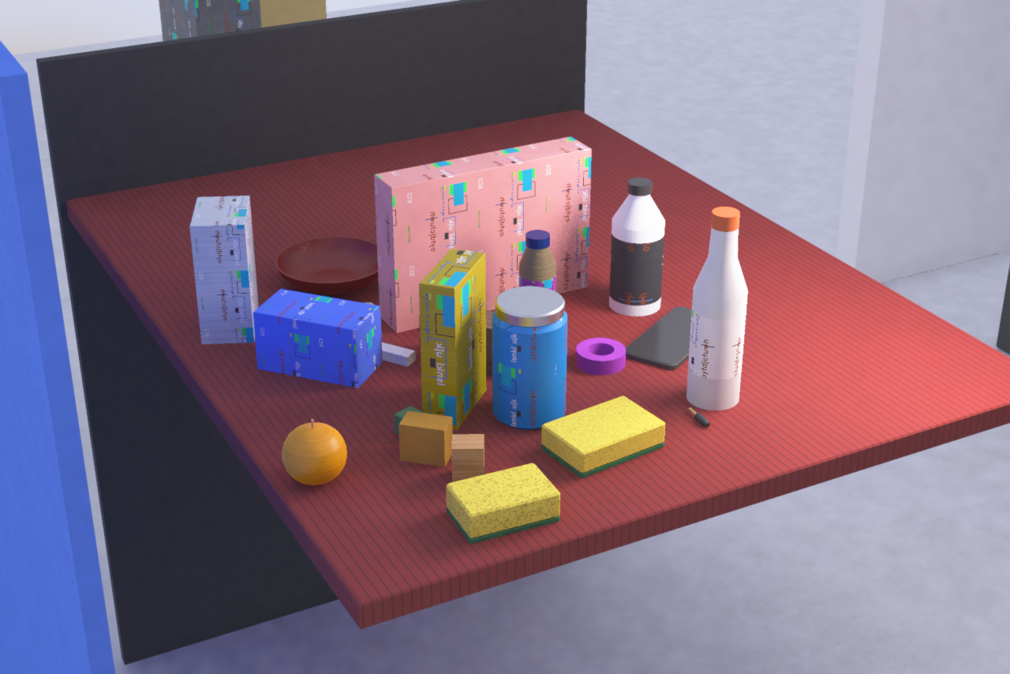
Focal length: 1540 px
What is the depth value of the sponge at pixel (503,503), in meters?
Roughly 1.52 m.
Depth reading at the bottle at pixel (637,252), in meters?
Roughly 1.92 m.
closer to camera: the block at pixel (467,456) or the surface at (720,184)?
The block at pixel (467,456).
